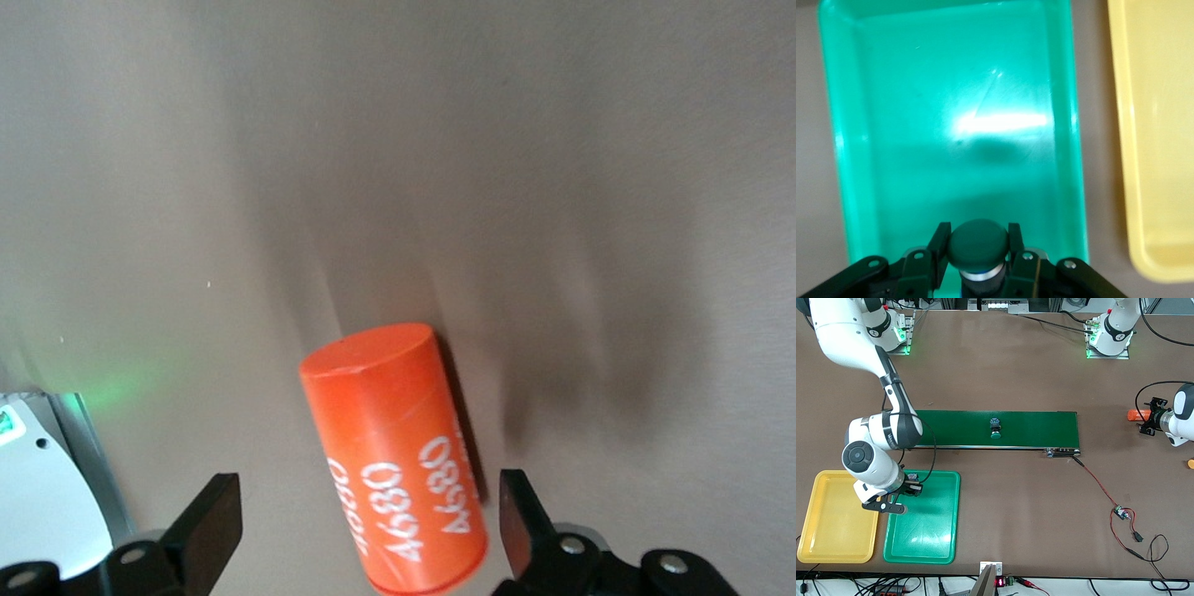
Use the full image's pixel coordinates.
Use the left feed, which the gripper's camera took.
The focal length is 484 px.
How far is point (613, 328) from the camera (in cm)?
13.6
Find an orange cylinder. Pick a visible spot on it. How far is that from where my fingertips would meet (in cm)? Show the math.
Where the fingertips would meet: pixel (371, 485), depth ≈ 16.4 cm
Orange cylinder: pixel (394, 477), depth ≈ 13.6 cm
Forward = object depth - fingertip depth = 13.6 - 16.4 = -2.8 cm
Right of the fingertips ≈ 0.8 cm
Down from the fingertips ≈ -1.3 cm
Straight-line distance = √(forward² + right² + down²) = √((-2.8)² + 0.8² + (-1.3)²) = 3.2 cm
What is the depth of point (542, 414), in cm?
15.6
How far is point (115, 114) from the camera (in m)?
0.225
